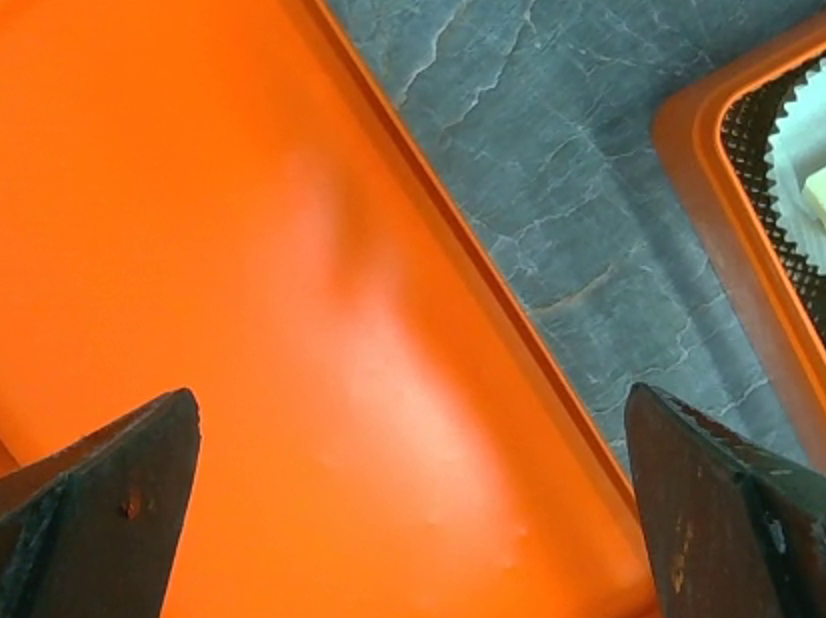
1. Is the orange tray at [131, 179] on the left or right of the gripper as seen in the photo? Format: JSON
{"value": "left"}
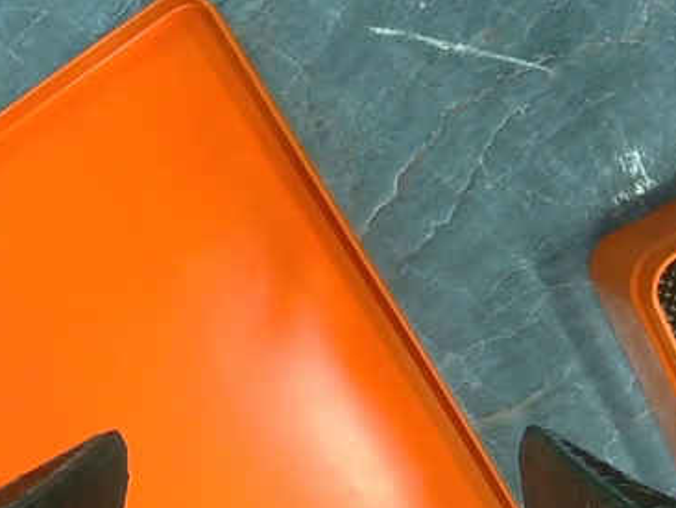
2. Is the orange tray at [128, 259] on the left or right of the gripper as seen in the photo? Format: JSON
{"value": "left"}
